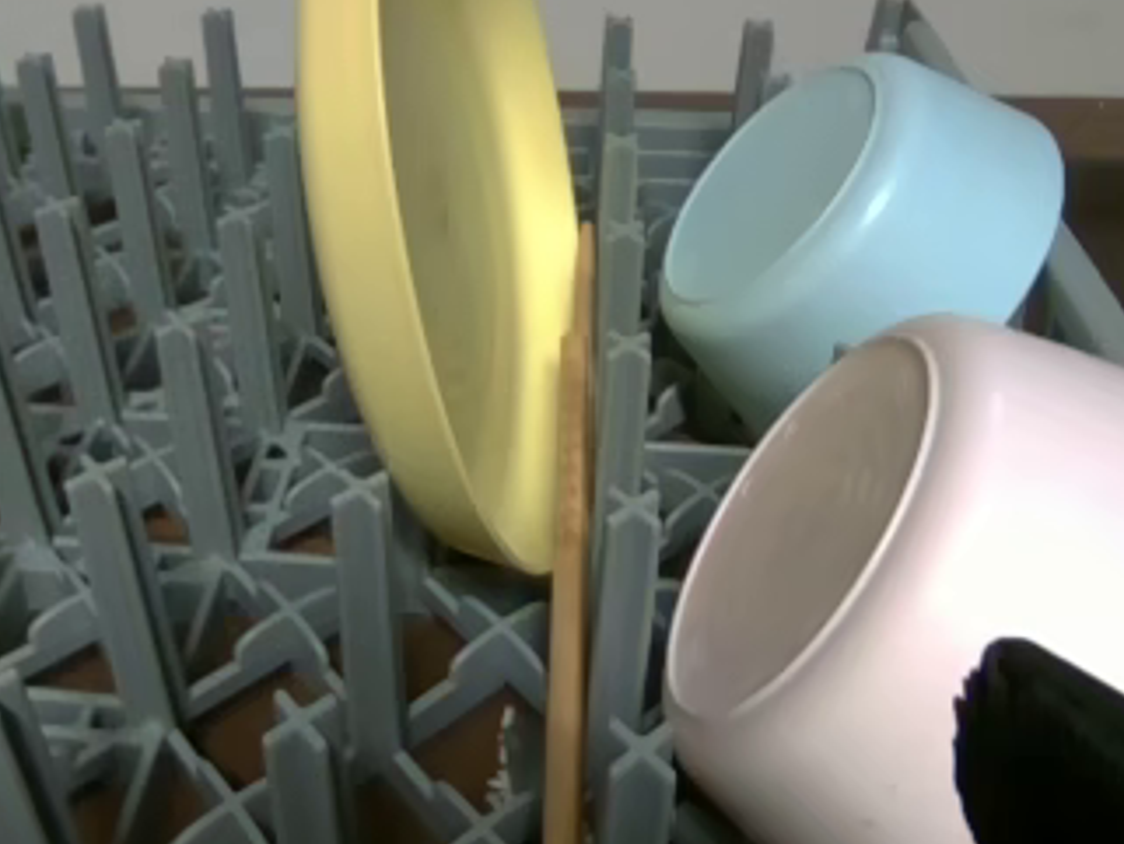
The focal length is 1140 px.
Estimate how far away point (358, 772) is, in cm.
25.7
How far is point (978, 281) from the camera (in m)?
0.27
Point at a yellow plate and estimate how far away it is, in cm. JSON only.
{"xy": [435, 173], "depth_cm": 31.1}
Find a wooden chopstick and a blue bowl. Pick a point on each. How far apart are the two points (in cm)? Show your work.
Wooden chopstick: pixel (569, 436), depth ≈ 29.2 cm
Blue bowl: pixel (873, 211), depth ≈ 27.6 cm
Offset in the image plane ≈ 9.2 cm
Depth offset = 29.2 − 27.6 = 1.6 cm
Distance = √(offset in the image plane² + depth offset²) = √(9.2² + 1.6²) = 9.3 cm
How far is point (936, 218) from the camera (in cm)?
27.5
